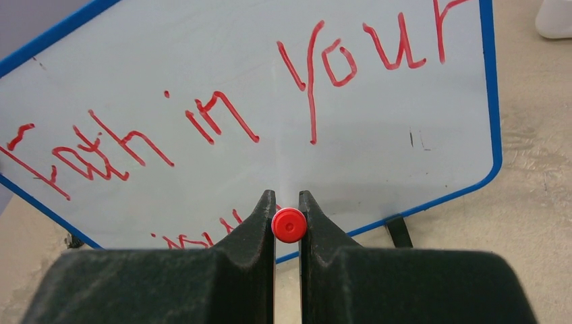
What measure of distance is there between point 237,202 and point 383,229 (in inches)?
4.91

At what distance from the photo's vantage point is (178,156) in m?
0.183

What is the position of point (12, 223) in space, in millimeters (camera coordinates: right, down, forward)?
(-445, 90, 461)

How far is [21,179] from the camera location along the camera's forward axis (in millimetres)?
183

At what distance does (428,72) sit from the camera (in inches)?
6.49

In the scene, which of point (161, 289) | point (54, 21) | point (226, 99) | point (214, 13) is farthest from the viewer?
point (54, 21)

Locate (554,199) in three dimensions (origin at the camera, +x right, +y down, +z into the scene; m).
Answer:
(0.191, 0.024, 0.210)

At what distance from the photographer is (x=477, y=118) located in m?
0.183

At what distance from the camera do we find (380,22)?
0.149 m

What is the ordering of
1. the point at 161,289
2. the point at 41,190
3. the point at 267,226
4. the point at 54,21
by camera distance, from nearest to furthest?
the point at 161,289 < the point at 267,226 < the point at 41,190 < the point at 54,21

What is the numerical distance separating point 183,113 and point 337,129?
0.092 meters

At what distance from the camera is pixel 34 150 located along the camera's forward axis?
0.172 meters

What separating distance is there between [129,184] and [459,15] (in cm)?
21.8

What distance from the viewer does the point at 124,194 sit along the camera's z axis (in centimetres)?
19.6

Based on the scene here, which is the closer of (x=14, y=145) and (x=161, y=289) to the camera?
(x=161, y=289)

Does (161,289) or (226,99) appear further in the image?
(226,99)

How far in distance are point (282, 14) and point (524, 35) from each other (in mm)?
261

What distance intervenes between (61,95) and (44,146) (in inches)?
1.48

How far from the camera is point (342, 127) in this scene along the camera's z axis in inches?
7.19

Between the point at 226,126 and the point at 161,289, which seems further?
the point at 226,126

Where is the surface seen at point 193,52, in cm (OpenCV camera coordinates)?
(-5.1, -5.9, 15.0)

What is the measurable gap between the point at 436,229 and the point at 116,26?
24.9 centimetres

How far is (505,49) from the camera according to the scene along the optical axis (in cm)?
27.3
